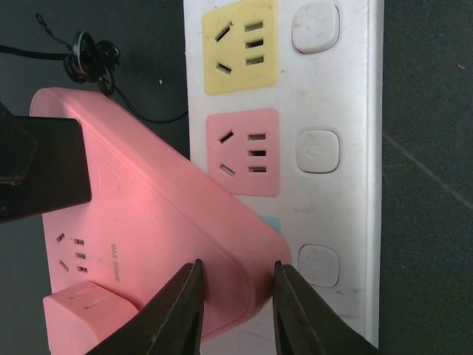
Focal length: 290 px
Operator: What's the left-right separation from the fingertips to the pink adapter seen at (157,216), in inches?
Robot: 1.1in left
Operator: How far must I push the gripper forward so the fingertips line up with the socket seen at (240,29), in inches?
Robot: about 1.9in
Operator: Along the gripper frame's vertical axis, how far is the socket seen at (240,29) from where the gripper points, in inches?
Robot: 3.0in up
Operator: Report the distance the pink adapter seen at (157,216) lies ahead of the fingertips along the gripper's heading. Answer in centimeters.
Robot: about 1.4cm
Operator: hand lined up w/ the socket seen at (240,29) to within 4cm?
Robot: no
